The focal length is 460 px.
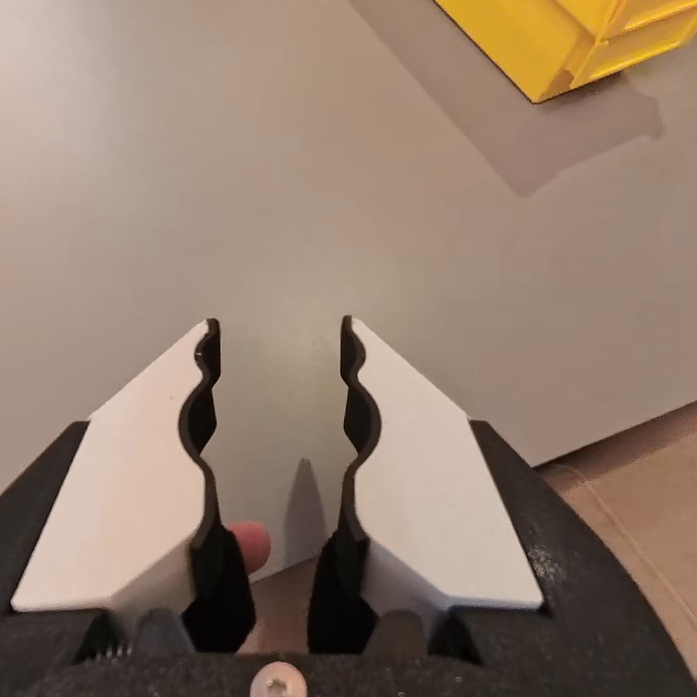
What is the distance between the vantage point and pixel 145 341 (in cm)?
20.7

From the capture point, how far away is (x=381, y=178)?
0.897ft

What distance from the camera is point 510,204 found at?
0.920ft

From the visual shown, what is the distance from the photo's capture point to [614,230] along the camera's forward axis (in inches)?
11.22

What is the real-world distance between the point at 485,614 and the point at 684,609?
235 millimetres

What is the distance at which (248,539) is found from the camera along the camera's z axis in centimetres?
18.0

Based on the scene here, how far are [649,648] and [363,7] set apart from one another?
386mm

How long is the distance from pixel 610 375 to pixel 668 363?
34 millimetres

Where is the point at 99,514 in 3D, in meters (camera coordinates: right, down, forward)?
(-0.040, 0.027, 0.068)

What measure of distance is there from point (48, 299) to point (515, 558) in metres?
0.23

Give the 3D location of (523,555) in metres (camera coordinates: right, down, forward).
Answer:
(0.025, 0.031, 0.071)

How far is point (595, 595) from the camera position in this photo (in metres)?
0.07

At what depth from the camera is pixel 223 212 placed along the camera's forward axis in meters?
0.24

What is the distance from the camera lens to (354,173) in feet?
0.89

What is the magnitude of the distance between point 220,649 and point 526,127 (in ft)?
1.07

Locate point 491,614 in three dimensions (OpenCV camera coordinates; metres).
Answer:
(0.018, 0.036, 0.063)

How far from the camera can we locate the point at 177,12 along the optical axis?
0.30m
